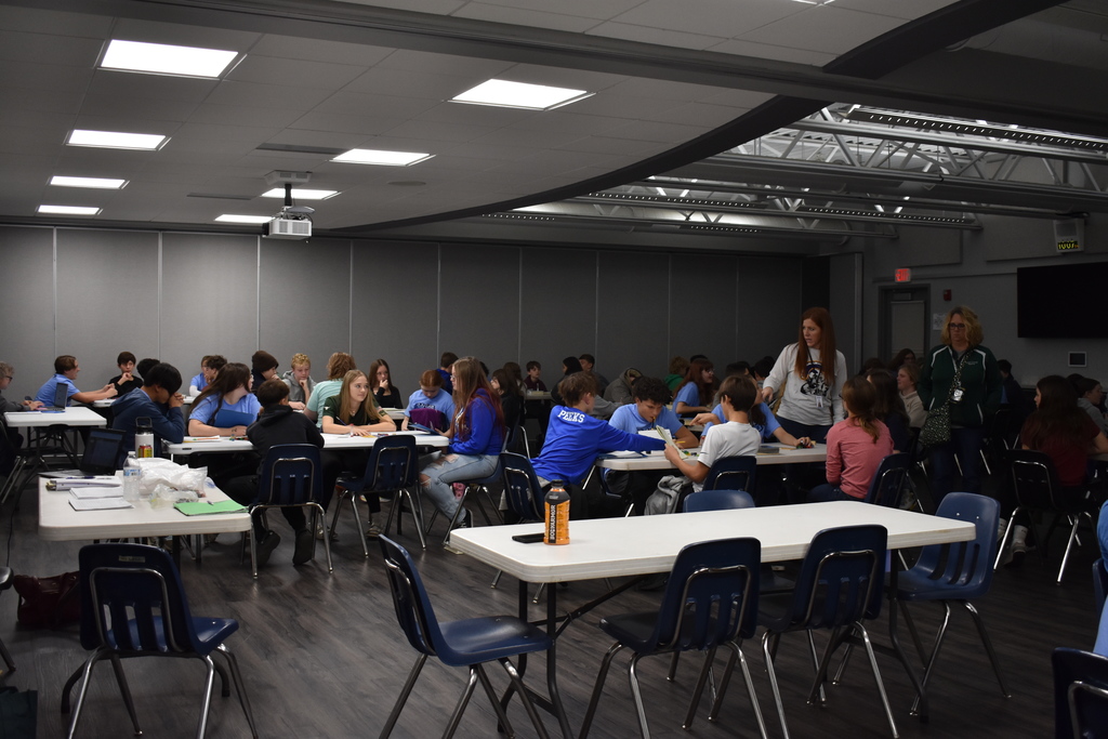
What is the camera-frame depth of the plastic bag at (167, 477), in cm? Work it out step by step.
Edge pixels: (127, 460), (203, 490)
Real size across the line of sight ≈ 37.5 cm
Size in the image = √((203 − 127)² + (490 − 460)²) = 82 px
Focal length ≈ 1140 px
Depth = focal length × real size ÷ size in the image = 1140 × 37.5 ÷ 82 = 521.3 cm
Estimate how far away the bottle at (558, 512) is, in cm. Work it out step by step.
Edge pixels: (556, 479), (556, 544)
Real size across the line of sight ≈ 22.5 cm
Size in the image = 544 − 479 = 65 px
Depth = focal length × real size ÷ size in the image = 1140 × 22.5 ÷ 65 = 394.6 cm
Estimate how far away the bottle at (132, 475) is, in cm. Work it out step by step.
Edge pixels: (131, 453), (131, 503)
Real size across the line of sight ≈ 20.7 cm
Size in the image = 503 − 453 = 50 px
Depth = focal length × real size ÷ size in the image = 1140 × 20.7 ÷ 50 = 472.0 cm
